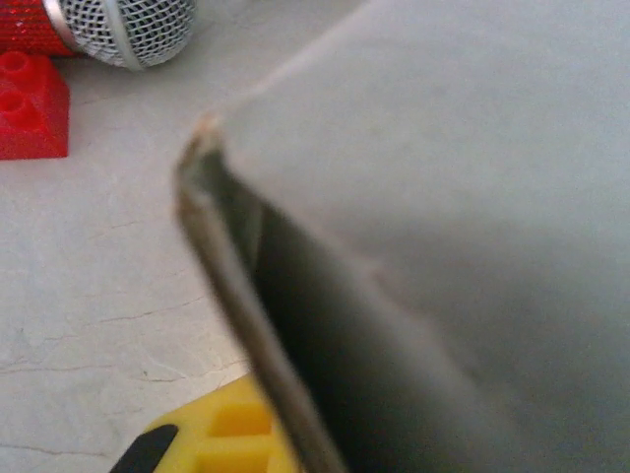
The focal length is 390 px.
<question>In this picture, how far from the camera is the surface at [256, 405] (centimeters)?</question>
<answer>7.1 cm</answer>
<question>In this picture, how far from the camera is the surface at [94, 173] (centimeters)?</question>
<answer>14.7 cm</answer>
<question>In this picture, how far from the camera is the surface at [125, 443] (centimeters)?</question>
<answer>12.2 cm</answer>
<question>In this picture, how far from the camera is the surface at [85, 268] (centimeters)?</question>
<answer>13.6 cm</answer>
